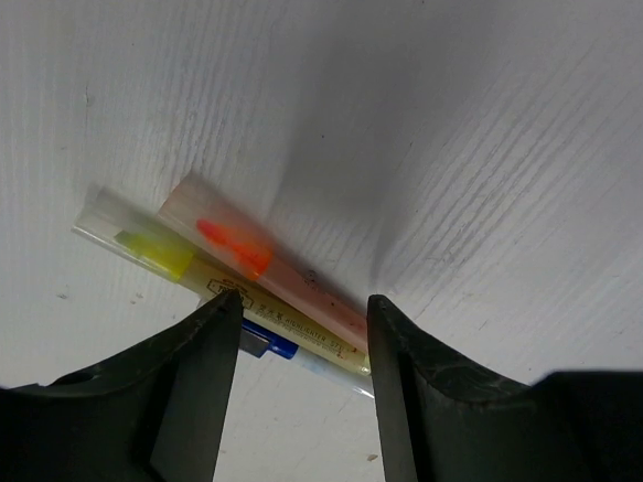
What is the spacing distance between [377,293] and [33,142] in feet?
0.390

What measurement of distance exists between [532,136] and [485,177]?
0.016m

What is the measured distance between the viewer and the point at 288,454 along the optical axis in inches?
9.70

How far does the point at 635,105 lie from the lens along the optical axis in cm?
11.2

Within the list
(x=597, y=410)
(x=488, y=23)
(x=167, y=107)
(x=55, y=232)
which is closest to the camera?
(x=597, y=410)

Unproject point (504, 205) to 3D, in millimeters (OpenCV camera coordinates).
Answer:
(56, -11, 133)

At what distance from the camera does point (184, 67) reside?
11.6 centimetres

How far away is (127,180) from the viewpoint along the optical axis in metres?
0.140

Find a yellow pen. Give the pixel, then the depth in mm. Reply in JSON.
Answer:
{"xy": [179, 255], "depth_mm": 148}

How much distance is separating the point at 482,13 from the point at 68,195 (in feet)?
0.458

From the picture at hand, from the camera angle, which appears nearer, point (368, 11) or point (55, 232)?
point (368, 11)

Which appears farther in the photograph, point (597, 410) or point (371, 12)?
point (371, 12)

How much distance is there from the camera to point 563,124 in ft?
0.383

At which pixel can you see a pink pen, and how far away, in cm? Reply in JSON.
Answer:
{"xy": [260, 258], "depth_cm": 14.4}

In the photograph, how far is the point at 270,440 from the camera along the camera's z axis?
23.8 centimetres

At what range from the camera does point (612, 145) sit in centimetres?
11.9

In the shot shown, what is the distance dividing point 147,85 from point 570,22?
0.110 meters

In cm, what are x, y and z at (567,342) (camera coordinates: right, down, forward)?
(9.4, 3.9, 16.7)

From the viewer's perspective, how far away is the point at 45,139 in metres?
0.135
